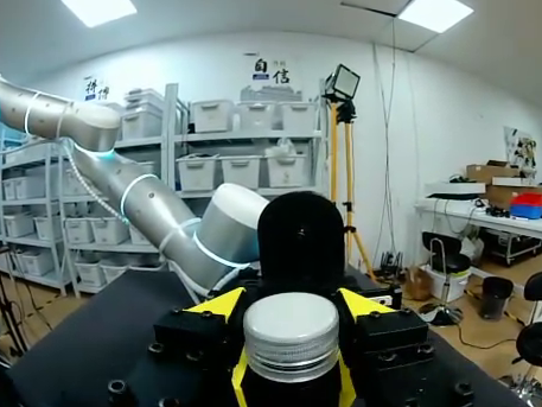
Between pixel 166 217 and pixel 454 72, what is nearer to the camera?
pixel 166 217

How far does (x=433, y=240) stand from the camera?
129.0 cm

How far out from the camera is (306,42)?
2151 millimetres

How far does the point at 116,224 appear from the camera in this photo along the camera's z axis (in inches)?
66.59

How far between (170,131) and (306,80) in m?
1.37

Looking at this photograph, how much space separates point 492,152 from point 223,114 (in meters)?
3.35

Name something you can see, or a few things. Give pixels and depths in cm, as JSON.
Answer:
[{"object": "cap", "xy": [291, 335], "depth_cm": 7.4}]

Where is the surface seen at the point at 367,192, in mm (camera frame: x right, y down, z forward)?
(916, -104, 2270)

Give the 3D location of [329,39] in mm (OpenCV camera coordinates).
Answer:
(565, -1713, 2153)

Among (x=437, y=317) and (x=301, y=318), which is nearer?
(x=301, y=318)

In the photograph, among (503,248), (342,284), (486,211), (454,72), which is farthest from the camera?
(454,72)

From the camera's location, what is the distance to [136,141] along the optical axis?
5.501 feet

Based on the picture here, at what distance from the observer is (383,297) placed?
0.527 feet

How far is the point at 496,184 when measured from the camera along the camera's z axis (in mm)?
1888

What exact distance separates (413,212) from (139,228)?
2.58 metres

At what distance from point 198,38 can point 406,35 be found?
2.15 meters

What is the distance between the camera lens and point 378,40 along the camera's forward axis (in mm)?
2104

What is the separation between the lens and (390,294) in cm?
16.1
